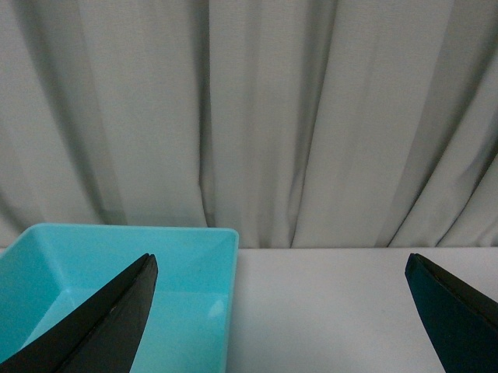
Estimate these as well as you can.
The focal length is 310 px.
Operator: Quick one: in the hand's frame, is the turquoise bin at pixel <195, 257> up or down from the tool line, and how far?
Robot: down 18.7cm
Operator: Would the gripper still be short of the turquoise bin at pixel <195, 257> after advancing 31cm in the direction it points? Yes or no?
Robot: no
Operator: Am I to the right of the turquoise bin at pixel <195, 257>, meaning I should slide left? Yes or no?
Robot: yes
